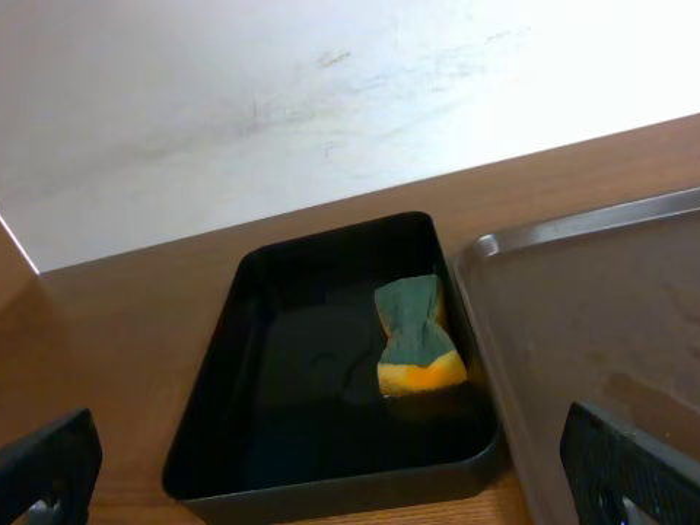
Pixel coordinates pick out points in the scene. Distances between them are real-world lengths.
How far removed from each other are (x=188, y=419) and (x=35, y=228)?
527mm

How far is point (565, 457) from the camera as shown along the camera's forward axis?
0.096m

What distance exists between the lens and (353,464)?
282mm

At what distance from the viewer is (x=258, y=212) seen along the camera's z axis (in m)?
0.640

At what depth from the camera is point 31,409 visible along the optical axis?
1.355 feet

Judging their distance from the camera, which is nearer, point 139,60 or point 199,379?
point 199,379

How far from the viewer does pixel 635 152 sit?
1.712 ft

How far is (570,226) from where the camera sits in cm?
42.2

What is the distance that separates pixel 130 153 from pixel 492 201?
451 mm

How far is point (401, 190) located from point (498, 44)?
194 millimetres

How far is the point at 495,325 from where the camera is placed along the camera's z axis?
35.1 centimetres

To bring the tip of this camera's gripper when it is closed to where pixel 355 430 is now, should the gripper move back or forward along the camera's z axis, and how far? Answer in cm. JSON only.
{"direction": "forward", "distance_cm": 20.8}

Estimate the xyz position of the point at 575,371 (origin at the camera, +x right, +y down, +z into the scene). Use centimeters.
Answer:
(14.0, 6.8, 29.9)

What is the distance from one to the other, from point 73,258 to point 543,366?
2.156 feet

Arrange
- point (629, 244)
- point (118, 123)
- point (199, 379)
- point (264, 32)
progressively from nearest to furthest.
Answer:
point (199, 379)
point (629, 244)
point (264, 32)
point (118, 123)

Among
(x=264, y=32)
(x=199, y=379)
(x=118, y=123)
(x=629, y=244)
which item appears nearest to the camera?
(x=199, y=379)

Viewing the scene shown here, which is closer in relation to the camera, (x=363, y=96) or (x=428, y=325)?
(x=428, y=325)

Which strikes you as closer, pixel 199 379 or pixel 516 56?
pixel 199 379

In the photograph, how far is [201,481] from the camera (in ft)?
0.937

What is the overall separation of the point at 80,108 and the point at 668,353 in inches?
25.47

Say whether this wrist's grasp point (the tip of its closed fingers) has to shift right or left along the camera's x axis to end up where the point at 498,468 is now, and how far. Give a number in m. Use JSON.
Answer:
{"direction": "right", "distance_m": 0.077}

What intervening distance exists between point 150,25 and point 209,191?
0.204 metres

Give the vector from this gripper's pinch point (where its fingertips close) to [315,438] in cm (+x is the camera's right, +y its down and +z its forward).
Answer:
(-1.8, 8.0, 21.1)

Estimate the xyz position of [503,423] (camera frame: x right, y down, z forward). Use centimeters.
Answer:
(8.6, 9.1, 26.8)

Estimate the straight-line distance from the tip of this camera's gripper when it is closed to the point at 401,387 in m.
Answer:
0.219

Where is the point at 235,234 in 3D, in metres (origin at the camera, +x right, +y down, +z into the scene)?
(-0.152, -0.037, 0.622)

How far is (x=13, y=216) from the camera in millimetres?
651
